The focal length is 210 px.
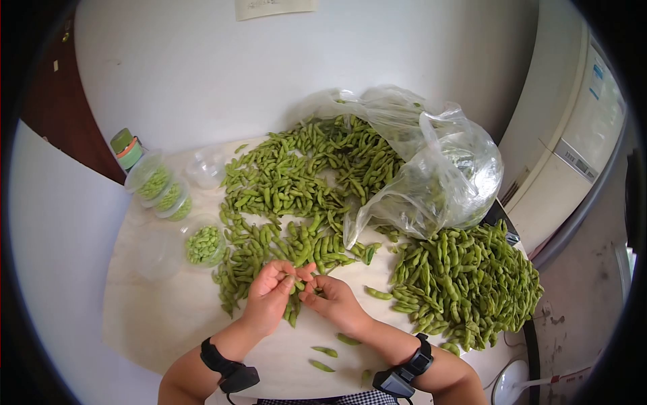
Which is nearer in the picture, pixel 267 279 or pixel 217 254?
pixel 267 279

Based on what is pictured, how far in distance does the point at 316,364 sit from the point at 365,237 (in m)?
0.263

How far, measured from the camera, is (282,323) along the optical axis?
304 millimetres

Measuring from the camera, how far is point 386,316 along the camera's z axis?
1.021 ft

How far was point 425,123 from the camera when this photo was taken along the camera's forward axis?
1.078 feet

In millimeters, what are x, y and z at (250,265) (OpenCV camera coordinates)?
(-144, 123, 363)

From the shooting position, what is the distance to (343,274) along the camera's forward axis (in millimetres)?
364

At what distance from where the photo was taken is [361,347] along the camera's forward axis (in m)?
0.278

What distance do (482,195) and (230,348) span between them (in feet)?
1.603

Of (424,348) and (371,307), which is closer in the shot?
(424,348)

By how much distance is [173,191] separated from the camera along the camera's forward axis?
1.202 feet

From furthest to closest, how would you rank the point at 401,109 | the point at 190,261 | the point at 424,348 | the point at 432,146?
the point at 401,109 > the point at 190,261 > the point at 432,146 > the point at 424,348

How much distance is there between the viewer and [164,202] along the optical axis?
35.2cm

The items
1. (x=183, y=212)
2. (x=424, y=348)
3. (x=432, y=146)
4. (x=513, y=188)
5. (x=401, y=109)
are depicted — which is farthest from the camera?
(x=513, y=188)

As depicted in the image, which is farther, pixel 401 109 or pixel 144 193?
pixel 401 109

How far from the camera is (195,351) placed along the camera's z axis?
0.210m

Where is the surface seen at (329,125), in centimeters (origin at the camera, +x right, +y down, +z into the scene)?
(1.1, -21.3, 56.4)

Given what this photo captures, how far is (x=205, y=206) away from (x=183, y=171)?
0.440ft

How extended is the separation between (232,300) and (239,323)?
0.096m

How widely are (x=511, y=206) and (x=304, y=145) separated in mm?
781

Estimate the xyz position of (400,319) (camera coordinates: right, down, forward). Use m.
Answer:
(0.131, 0.208, 0.304)

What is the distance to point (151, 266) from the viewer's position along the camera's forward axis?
0.295 meters

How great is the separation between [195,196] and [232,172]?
12.0 cm
